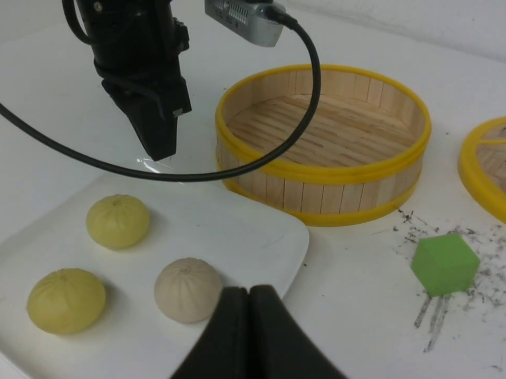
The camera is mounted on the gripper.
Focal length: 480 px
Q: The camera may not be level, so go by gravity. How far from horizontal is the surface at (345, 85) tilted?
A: 78 degrees
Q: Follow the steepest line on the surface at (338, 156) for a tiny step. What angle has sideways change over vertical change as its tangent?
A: 89 degrees
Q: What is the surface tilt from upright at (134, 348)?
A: 89 degrees
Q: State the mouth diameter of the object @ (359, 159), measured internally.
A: 8.2in
